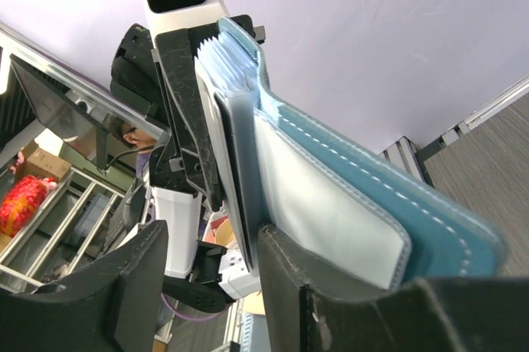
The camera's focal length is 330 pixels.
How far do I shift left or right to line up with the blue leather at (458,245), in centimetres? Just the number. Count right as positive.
5.5
